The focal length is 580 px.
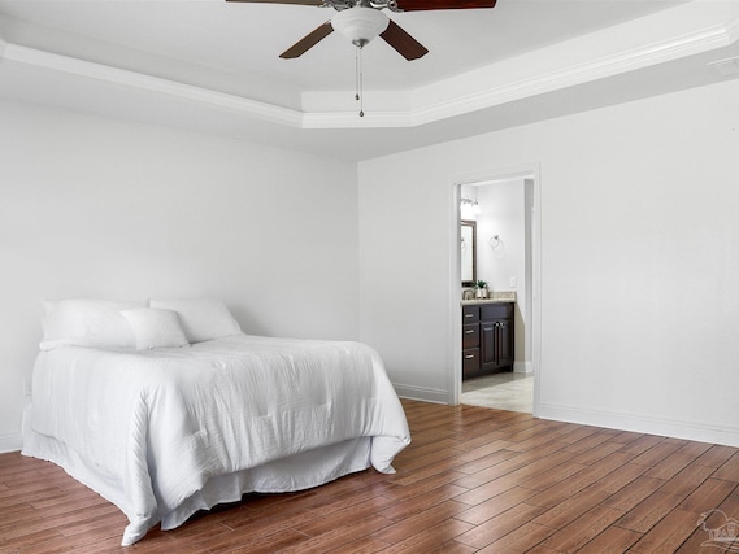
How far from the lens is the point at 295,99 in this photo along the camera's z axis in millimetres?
4724

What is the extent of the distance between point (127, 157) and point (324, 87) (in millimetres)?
1614

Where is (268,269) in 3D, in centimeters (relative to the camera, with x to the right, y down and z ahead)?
(-92, -7, 529)

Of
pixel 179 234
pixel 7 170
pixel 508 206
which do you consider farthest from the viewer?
pixel 508 206

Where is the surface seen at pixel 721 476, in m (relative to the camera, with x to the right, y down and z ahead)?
(1.90, 1.08, 3.21)

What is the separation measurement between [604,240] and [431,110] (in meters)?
1.66

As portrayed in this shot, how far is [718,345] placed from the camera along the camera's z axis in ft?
12.7

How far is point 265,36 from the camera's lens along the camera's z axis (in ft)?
12.1

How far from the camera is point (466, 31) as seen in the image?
12.1ft

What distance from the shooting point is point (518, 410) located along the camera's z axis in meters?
5.01

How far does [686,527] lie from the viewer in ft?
8.36

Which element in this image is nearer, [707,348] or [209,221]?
[707,348]

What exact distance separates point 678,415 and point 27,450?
429 cm

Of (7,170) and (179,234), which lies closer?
(7,170)

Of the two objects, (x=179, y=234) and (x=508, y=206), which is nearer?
(x=179, y=234)

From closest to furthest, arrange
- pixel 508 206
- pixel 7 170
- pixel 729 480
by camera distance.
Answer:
1. pixel 729 480
2. pixel 7 170
3. pixel 508 206

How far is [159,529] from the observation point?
2524 millimetres

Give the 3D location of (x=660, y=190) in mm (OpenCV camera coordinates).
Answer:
(2028, -607, 4132)

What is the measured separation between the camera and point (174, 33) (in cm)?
359

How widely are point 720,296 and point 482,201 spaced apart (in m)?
4.01

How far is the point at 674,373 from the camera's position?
4047 millimetres

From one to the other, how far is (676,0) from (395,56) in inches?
67.3

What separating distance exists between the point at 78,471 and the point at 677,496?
3.13 meters
